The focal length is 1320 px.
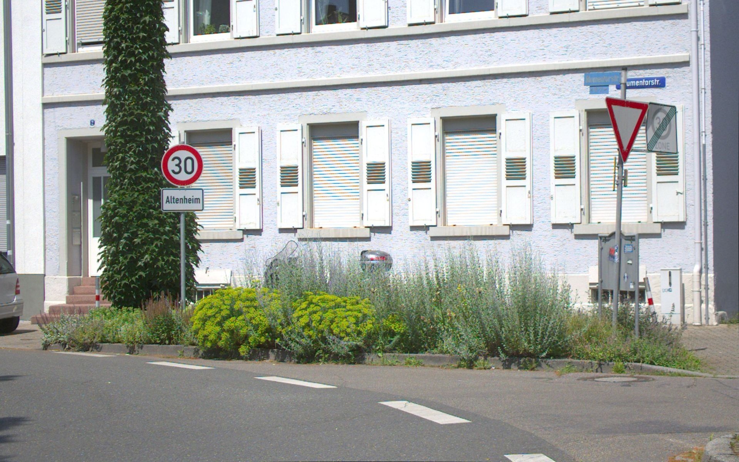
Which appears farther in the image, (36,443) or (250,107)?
(250,107)

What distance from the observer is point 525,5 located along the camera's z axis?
2239cm

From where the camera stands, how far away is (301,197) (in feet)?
78.7

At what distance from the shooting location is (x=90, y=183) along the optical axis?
26.3 m

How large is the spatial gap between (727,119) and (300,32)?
7755mm

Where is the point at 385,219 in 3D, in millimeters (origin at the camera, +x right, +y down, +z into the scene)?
(334, -126, 23344)

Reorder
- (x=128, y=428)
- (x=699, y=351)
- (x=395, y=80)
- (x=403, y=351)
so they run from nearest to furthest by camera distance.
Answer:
(x=128, y=428) < (x=403, y=351) < (x=699, y=351) < (x=395, y=80)

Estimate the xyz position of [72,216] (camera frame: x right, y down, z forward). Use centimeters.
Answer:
(-582, -18, 2605)

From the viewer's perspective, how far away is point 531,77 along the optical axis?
22338 millimetres

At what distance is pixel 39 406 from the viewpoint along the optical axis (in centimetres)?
1159

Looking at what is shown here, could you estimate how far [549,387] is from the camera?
1293 cm

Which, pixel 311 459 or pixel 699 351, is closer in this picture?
pixel 311 459

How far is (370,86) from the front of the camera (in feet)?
77.1

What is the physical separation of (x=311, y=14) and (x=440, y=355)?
33.1ft

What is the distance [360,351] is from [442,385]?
2692mm

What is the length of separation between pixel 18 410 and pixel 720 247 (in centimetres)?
1321

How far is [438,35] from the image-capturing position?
22999 millimetres

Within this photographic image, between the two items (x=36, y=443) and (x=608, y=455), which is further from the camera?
(x=36, y=443)

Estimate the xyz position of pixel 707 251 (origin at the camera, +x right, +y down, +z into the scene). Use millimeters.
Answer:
(5458, 408, 21158)

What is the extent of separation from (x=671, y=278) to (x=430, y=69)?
5519 mm

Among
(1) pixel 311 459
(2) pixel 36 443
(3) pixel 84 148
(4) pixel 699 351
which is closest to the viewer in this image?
(1) pixel 311 459

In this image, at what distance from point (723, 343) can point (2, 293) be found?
12.1m

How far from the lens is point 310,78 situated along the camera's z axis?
78.8 feet
